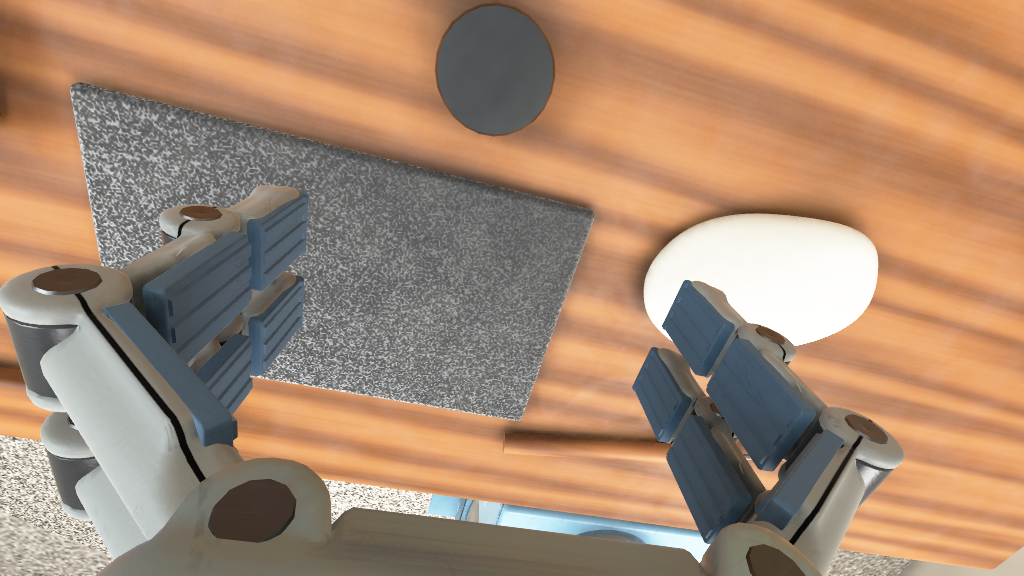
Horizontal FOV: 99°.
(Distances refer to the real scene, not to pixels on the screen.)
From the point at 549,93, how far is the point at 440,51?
6.5 centimetres

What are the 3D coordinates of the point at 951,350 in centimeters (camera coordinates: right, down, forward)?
(42.2, 6.0, 42.3)

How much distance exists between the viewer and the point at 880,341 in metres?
0.414

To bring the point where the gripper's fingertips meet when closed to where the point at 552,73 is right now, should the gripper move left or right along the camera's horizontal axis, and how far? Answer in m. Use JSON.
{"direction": "right", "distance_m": 0.030}

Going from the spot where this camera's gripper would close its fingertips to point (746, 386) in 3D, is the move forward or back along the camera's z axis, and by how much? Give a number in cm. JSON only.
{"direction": "back", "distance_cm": 3.8}

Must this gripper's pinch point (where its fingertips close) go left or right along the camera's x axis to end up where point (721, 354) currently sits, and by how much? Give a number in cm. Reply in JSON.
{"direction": "right", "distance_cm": 6.8}

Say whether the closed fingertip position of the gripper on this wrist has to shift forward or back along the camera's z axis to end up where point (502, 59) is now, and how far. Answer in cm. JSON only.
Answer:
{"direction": "forward", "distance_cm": 9.9}

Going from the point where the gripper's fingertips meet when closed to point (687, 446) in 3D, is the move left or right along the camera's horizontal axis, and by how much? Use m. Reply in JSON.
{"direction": "right", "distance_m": 0.058}

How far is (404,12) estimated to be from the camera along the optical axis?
27.8 cm

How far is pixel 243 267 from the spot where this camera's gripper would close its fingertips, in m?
0.073

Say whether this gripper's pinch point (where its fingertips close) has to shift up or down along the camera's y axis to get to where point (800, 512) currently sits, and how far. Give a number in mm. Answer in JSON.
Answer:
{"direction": "down", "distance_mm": 31}

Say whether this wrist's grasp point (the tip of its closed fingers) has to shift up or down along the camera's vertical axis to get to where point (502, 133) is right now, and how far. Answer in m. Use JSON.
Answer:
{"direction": "up", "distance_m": 0.098}

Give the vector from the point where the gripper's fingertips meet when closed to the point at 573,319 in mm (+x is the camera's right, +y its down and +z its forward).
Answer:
(61, 23, 241)

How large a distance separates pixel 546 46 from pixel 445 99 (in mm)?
64

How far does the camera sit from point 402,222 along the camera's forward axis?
1.081ft

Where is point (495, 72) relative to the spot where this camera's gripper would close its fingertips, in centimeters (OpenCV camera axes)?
(-0.2, -12.7, 10.2)

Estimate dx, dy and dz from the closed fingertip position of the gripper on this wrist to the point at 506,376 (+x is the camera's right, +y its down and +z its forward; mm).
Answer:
(2, 76, 253)

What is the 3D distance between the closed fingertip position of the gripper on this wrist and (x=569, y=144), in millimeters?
208

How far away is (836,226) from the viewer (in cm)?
33.5

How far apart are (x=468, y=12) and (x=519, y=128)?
0.215 ft
